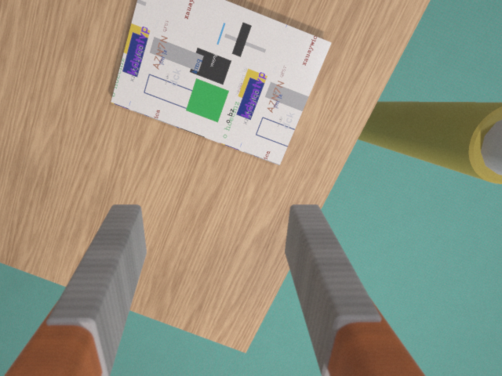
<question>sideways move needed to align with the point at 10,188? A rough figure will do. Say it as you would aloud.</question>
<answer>left ten inches</answer>
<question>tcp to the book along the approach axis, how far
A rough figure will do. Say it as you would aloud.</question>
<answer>eleven inches</answer>
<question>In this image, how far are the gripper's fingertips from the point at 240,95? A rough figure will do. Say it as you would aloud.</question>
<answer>eleven inches</answer>
